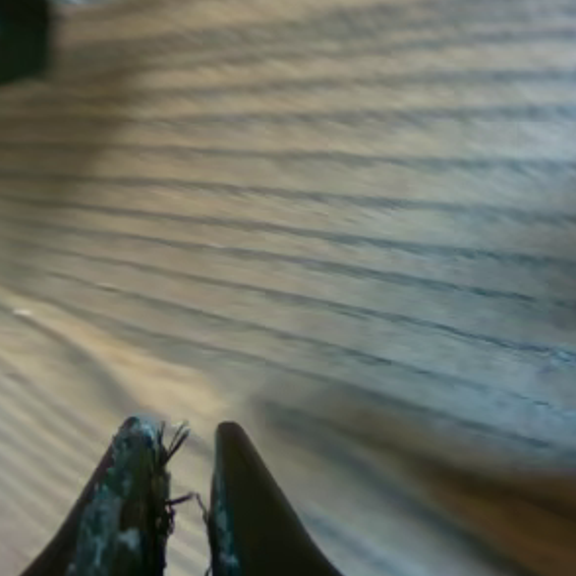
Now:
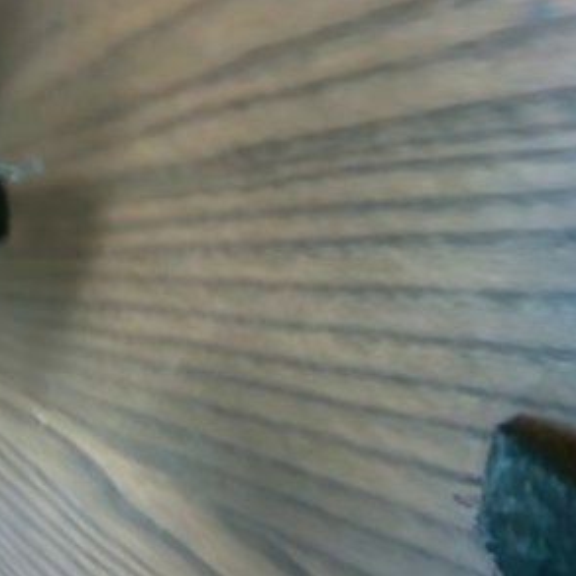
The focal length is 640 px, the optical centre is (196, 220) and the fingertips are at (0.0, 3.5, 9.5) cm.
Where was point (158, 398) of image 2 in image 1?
[189, 283]
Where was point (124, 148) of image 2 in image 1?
[177, 8]
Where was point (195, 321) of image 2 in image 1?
[252, 198]
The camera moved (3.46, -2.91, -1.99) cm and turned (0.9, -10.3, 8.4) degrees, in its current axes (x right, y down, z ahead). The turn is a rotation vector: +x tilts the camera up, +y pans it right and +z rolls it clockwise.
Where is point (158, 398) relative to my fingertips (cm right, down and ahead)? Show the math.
Match in image 1: (189, 283)
Lens distortion: small
Corrected for the turn = (189, 283) rotated by (-0.9, 10.3, -8.4) degrees = (315, 286)
Parallax in x = 315 - 158 = 157 px
Pixels from centre = 315 - 196 = 119 px
Depth = (focal length · move right - pixels from centre · move ahead) / parallax = (640 · 3.46 - 119 · (-1.99)) / 157 = (2214.4 - (-236.81)) / 157 = 2451.21 / 157 = 15.6 cm
Right of the camera = (x - centre x) · depth / focal length = (158 - 196) · 15.6 / 640 = -0.9 cm
Down from the camera = (y - centre y) · depth / focal length = (398 - 220) · 15.6 / 640 = 4.3 cm
From the fingertips = (right, down, depth) - fingertips = (-0.9, 4.3, 15.6) - (0.0, 3.5, 9.5) = (-0.9, 0.8, 6.1) cm
Between the fingers? no
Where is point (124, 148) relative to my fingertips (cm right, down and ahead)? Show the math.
Match in image 1: (177, 8)
Lens distortion: small
Corrected for the turn = (177, 8) rotated by (-0.9, 10.3, -8.4) degrees = (262, 14)
Parallax in x = 262 - 124 = 138 px
Pixels from centre = 262 - 196 = 66 px
Depth = (focal length · move right - pixels from centre · move ahead) / parallax = (640 · 3.46 - 66 · (-1.99)) / 138 = (2214.4 - (-131.34)) / 138 = 2345.74 / 138 = 17.0 cm
Right of the camera = (x - centre x) · depth / focal length = (124 - 196) · 17.0 / 640 = -1.9 cm
Down from the camera = (y - centre y) · depth / focal length = (148 - 220) · 17.0 / 640 = -1.9 cm
From the fingertips = (right, down, depth) - fingertips = (-1.9, -1.9, 17.0) - (0.0, 3.5, 9.5) = (-1.9, -5.4, 7.5) cm
Between the fingers? no
